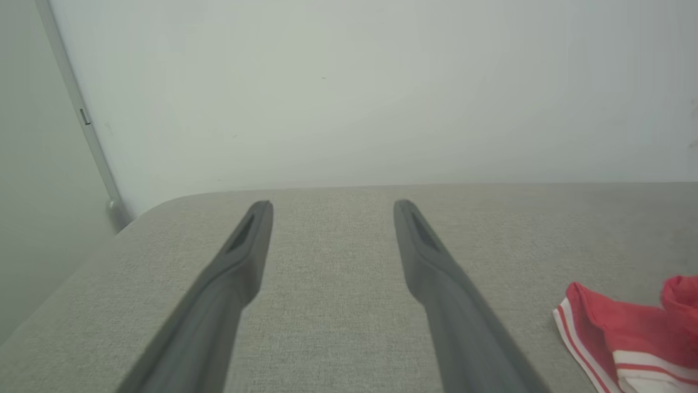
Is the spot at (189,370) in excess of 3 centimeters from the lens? Yes.
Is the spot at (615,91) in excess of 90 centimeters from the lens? No.
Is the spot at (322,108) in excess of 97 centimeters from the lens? No.
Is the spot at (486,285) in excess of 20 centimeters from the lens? Yes.
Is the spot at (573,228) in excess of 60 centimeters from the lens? No.
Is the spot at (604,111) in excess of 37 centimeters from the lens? Yes.
